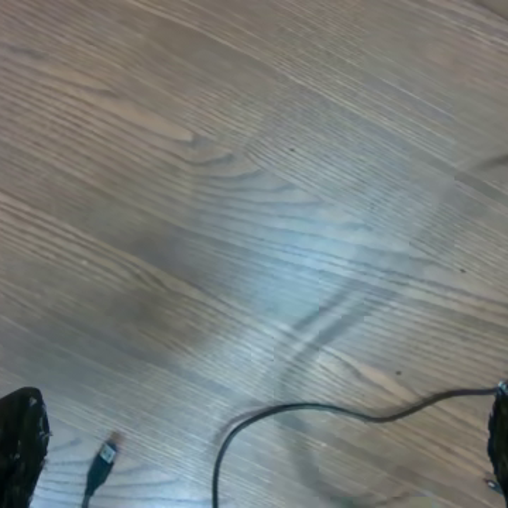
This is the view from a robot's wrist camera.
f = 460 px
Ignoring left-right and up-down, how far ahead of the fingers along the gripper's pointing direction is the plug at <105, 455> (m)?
Approx. 0.210 meters.
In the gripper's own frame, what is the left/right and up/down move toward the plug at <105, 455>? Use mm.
It's 149 millimeters left and 261 millimeters down in the gripper's frame.
